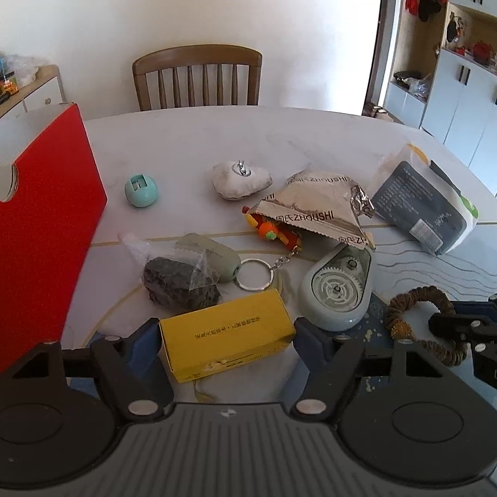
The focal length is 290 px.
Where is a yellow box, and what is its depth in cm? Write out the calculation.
Position in the image: (216, 338)
Edge pixels: (165, 352), (289, 318)
Size in the image = √((289 - 165)² + (352 - 318)²) = 129 px
True size ≈ 6.7 cm
Distance from the camera = focal length × true size / size in the image = 290 × 6.7 / 129 = 15.1 cm
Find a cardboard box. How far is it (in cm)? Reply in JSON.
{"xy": [17, 190], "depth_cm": 12.9}
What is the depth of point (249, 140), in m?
0.347
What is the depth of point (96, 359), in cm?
8.5
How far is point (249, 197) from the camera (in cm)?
27.0
